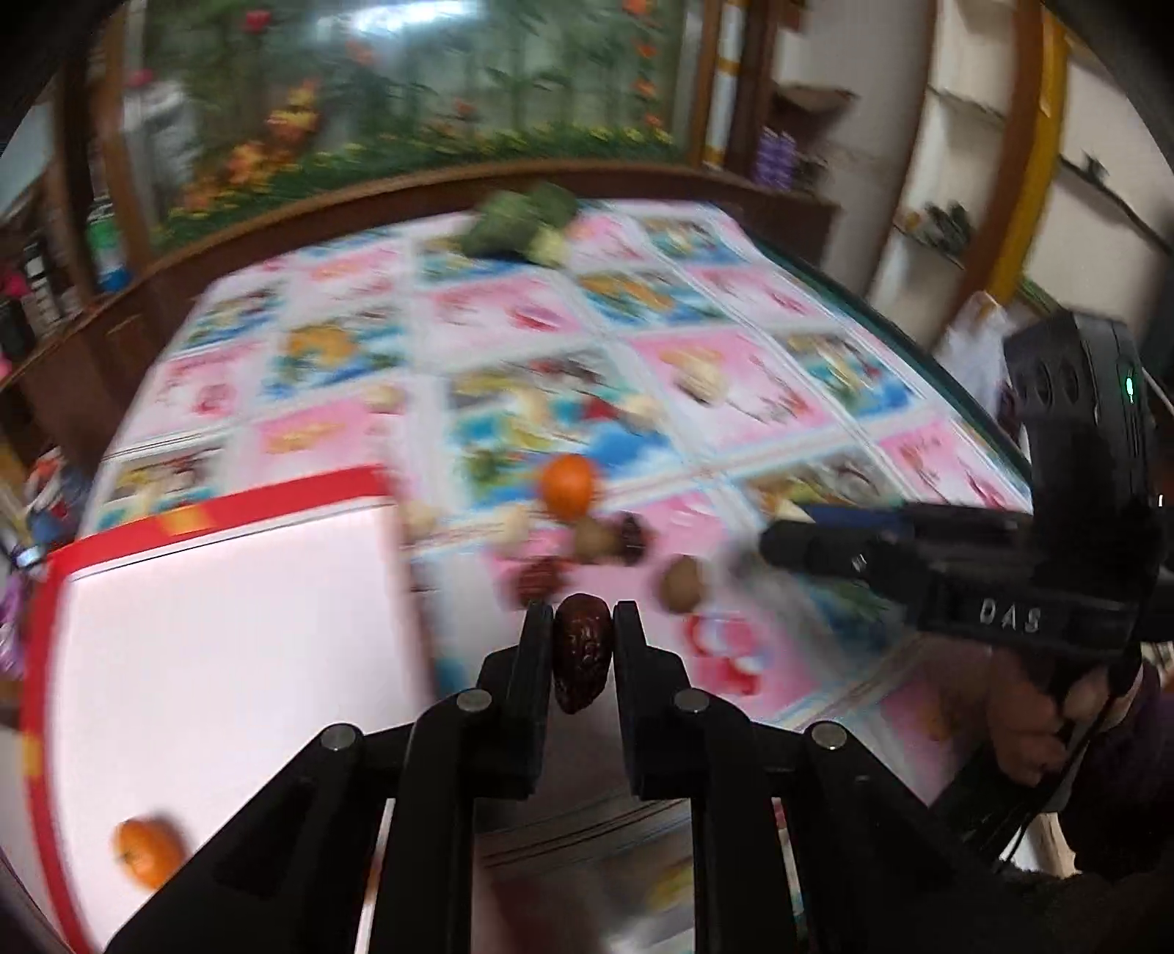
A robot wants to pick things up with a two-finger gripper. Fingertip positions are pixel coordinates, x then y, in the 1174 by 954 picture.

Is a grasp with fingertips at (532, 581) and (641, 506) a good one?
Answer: No

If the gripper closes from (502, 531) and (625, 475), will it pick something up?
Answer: Yes

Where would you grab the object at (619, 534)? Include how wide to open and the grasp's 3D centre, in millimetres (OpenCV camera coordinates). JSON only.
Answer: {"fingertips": [[546, 543], [619, 500]], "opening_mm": 45, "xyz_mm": [1, 12, 218]}

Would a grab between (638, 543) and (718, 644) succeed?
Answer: No

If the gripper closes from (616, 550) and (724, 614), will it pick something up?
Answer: No

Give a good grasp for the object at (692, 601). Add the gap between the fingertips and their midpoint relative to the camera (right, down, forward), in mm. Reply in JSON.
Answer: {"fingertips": [[638, 571], [719, 611]], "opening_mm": 42, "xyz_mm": [44, 43, 199]}

